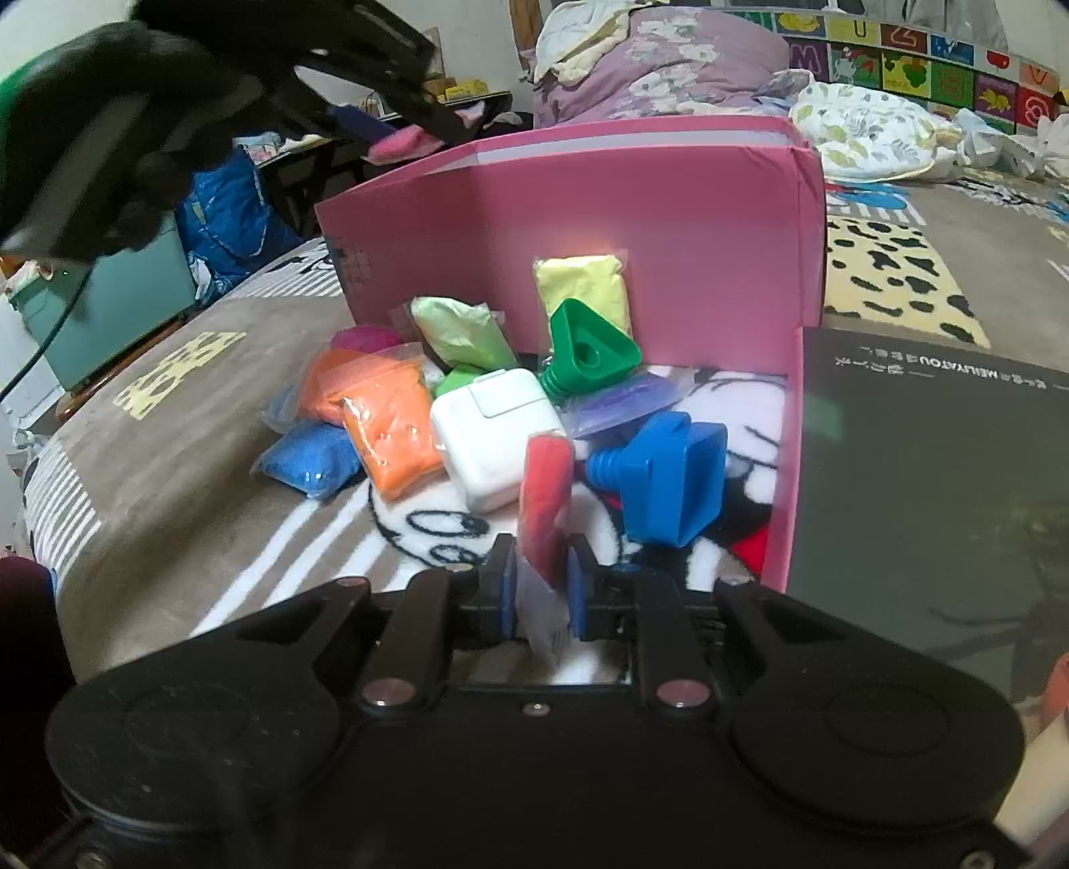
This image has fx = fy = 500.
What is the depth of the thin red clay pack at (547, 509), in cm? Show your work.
True span ≈ 1.3 cm
Edges: (519, 506), (566, 512)
Span in pixels = √((566 − 519)² + (512 − 506)²) = 47 px
Depth = focal length × true span ÷ span in pixels = 500 × 1.3 ÷ 47 = 13.8 cm
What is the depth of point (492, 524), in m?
0.182
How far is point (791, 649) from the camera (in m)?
0.061
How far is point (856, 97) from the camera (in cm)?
62.2
